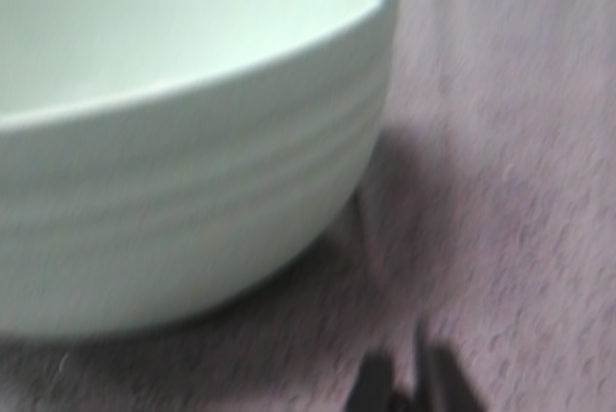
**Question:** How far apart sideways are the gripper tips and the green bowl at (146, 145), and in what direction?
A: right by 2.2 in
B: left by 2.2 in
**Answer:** B

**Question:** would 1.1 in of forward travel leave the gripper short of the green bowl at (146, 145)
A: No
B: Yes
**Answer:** B

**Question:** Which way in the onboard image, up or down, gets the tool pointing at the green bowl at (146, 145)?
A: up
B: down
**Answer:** A

